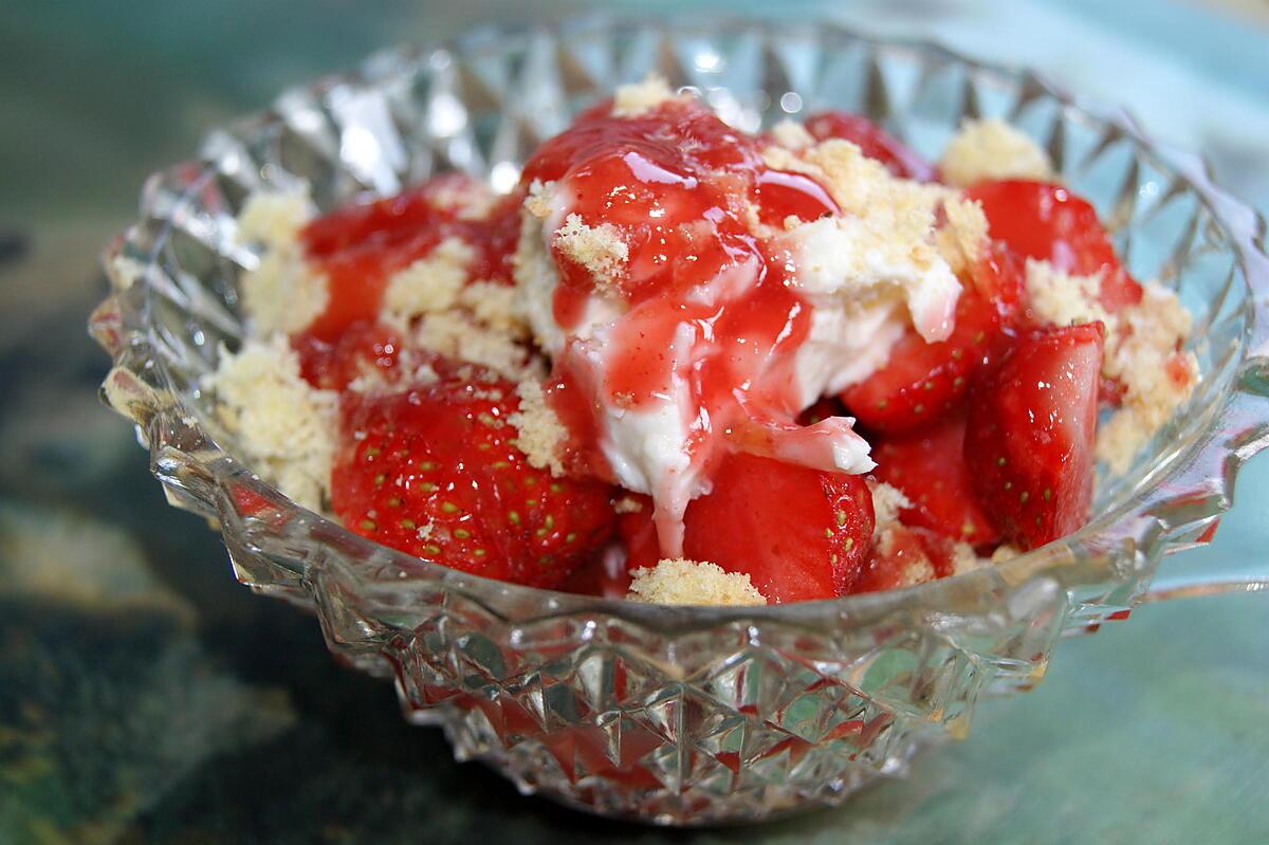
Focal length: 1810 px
A straight line from the strawberry at 461,482 to the strawberry dessert at 700,361 would be 2.7 cm long.
Looking through the camera, the strawberry at 461,482 is about 17.8 cm away.
End to end, the strawberry dessert spans about 9.8 cm.
